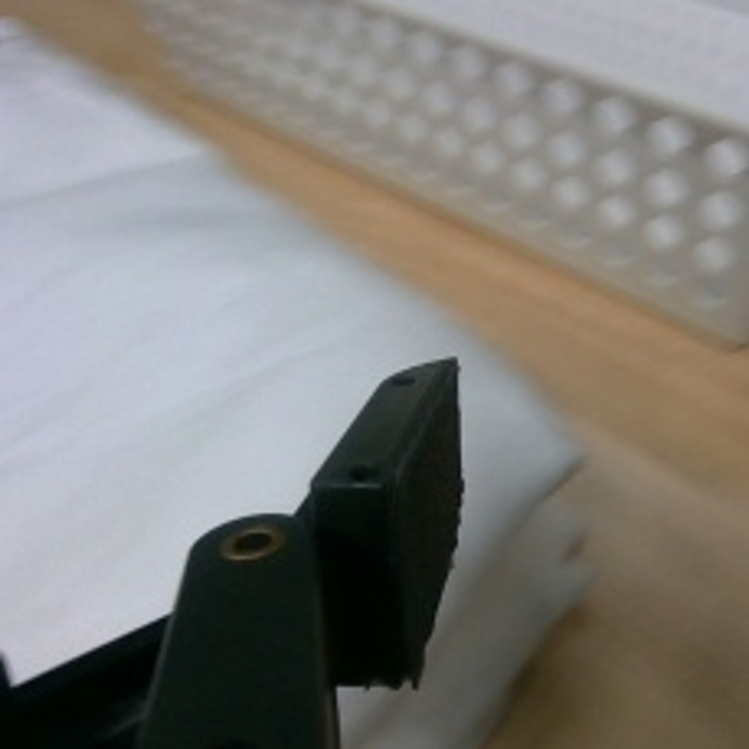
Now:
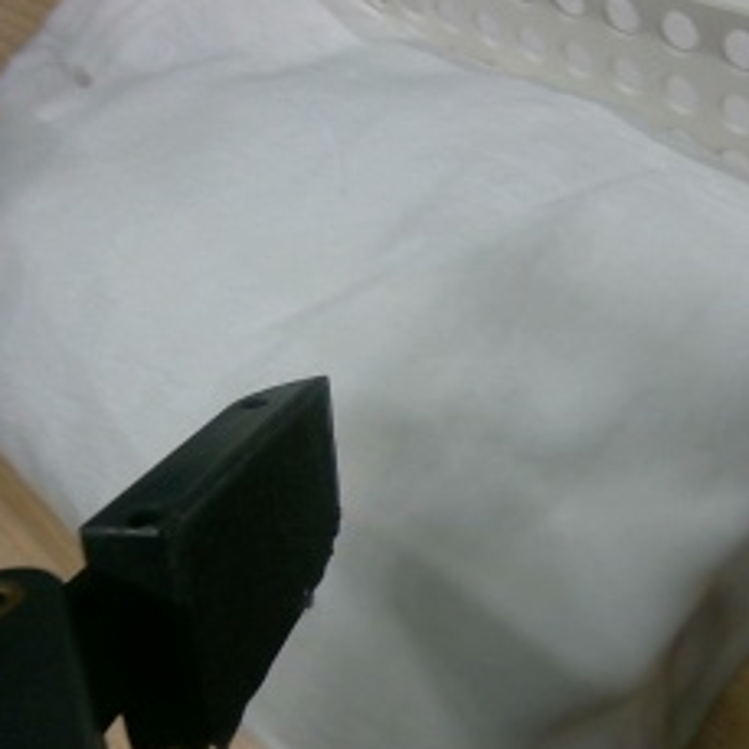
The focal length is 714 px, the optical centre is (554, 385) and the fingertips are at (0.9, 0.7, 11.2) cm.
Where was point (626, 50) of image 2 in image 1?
[436, 75]
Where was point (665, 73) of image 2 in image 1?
[466, 94]
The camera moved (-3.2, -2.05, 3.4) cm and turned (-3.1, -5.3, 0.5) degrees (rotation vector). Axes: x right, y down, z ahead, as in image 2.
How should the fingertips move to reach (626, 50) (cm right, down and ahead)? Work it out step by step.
Match in image 1: (436, 75)
Lens distortion: small
Corrected for the turn = (436, 75) rotated by (3.1, 5.3, -0.5) degrees = (498, 33)
Disparity in x = 498 − 626 = -128 px
Pixels from centre = 498 − 554 = -56 px
Depth = (focal length × move right − pixels from centre × move ahead) ÷ disparity = (714 × (-3.2) − (-56) × 3.4) ÷ (-128) = (-2284.8 − (-190.4)) ÷ (-128) = -2094.4 ÷ (-128) = 16.4 cm
Right of the camera = (x − centre x) × depth ÷ focal length = (626 − 554) × 16.4 ÷ 714 = 1.7 cm
Down from the camera = (y − centre y) × depth ÷ focal length = (50 − 385) × 16.4 ÷ 714 = -7.7 cm
Offset = (right, down, depth) − fingertips = (1.7, -7.7, 16.4) − (0.9, 0.7, 11.2) = (0.8, -8.4, 5.2) cm
Would the fingertips close on that exact spot? no
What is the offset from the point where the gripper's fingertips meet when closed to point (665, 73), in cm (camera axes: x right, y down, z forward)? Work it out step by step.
Match in image 1: (466, 94)
Lens distortion: small
Corrected for the turn = (466, 94) rotated by (3.1, 5.3, -0.5) degrees = (528, 51)
Disparity in x = 528 − 665 = -137 px
Pixels from centre = 528 − 554 = -26 px
Depth = (focal length × move right − pixels from centre × move ahead) ÷ disparity = (714 × (-3.2) − (-26) × 3.4) ÷ (-137) = (-2284.8 − (-88.4)) ÷ (-137) = -2196.4 ÷ (-137) = 16.0 cm
Right of the camera = (x − centre x) × depth ÷ focal length = (665 − 554) × 16.0 ÷ 714 = 2.5 cm
Down from the camera = (y − centre y) × depth ÷ focal length = (73 − 385) × 16.0 ÷ 714 = -7.0 cm
Offset = (right, down, depth) − fingertips = (2.5, -7.0, 16.0) − (0.9, 0.7, 11.2) = (1.6, -7.7, 4.8) cm
Would the fingertips close on that exact spot? no
